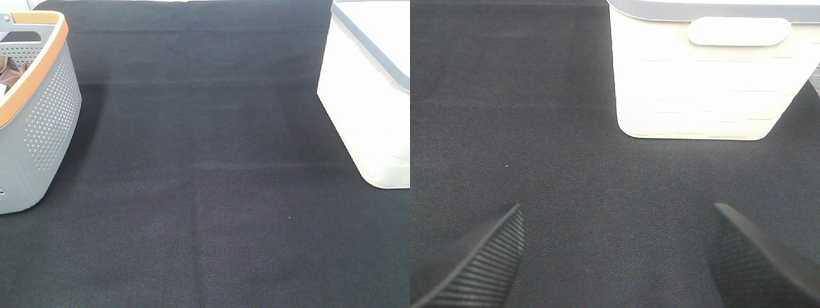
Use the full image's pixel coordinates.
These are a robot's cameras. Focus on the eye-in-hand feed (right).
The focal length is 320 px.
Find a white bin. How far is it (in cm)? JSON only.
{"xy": [711, 77], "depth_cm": 34.5}
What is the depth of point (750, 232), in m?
0.09
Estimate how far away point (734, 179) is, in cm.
41.3
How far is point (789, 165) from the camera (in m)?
0.43
